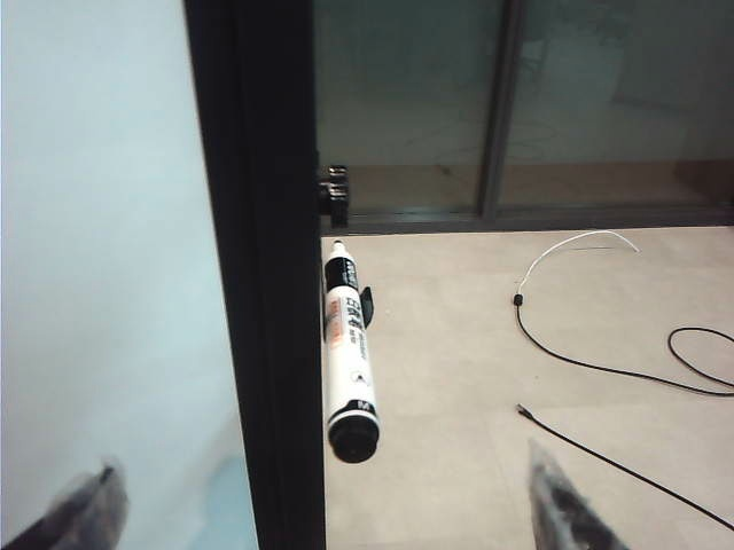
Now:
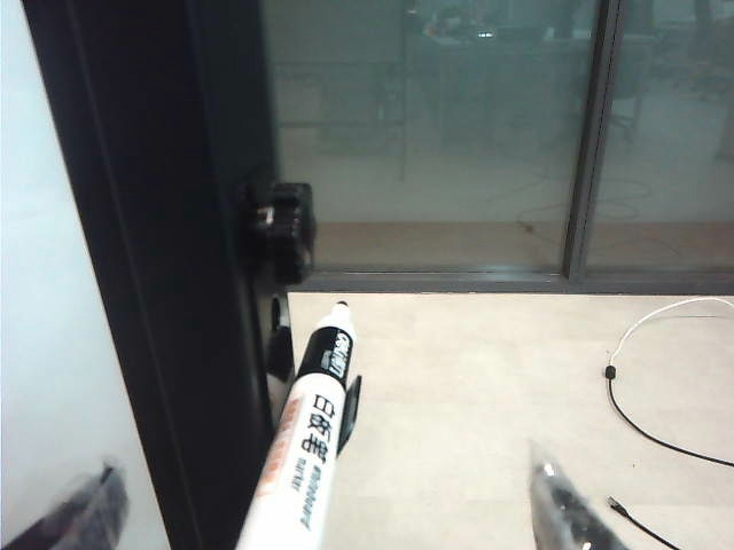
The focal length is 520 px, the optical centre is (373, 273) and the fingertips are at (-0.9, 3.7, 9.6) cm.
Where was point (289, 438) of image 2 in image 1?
[339, 320]
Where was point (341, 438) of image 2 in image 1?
[365, 321]
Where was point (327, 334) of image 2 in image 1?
[339, 262]
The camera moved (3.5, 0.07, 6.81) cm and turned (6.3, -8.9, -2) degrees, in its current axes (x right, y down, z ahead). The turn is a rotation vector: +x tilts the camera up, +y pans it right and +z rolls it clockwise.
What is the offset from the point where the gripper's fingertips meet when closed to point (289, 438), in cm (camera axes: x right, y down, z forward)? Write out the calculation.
Match in image 1: (339, 320)
Lens distortion: small
With the camera's turn undone = (339, 320) rotated by (-6.3, 8.9, 2) degrees = (417, 379)
Shift in x = 417 - 289 = 128 px
Pixels from centre = 417 - 373 = 44 px
Depth = (focal length * move right - pixels from centre * move ahead) / shift = (520 * 3.5 - 44 * 6.81) / 128 = (1820 - 299.64) / 128 = 1520.36 / 128 = 11.9 cm
Right of the camera = (x - centre x) * depth / focal length = (289 - 373) * 11.9 / 520 = -1.9 cm
Down from the camera = (y - centre y) * depth / focal length = (438 - 273) * 11.9 / 520 = 3.8 cm
From the fingertips = (right, down, depth) - fingertips = (-1.9, 3.8, 11.9) - (-0.9, 3.7, 9.6) = (-1.0, 0.1, 2.3) cm
Is that point where the fingertips would close? no
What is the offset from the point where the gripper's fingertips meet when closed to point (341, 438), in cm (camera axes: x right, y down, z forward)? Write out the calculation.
Match in image 1: (365, 321)
Lens distortion: small
With the camera's turn undone = (365, 321) rotated by (-6.3, 8.9, 2) degrees = (444, 381)
Shift in x = 444 - 341 = 103 px
Pixels from centre = 444 - 373 = 71 px
Depth = (focal length * move right - pixels from centre * move ahead) / shift = (520 * 3.5 - 71 * 6.81) / 103 = (1820 - 483.51) / 103 = 1336.49 / 103 = 13.0 cm
Right of the camera = (x - centre x) * depth / focal length = (341 - 373) * 13.0 / 520 = -0.8 cm
Down from the camera = (y - centre y) * depth / focal length = (438 - 273) * 13.0 / 520 = 4.1 cm
From the fingertips = (right, down, depth) - fingertips = (-0.8, 4.1, 13.0) - (-0.9, 3.7, 9.6) = (0.1, 0.4, 3.4) cm
Is that point where the fingertips would close? no
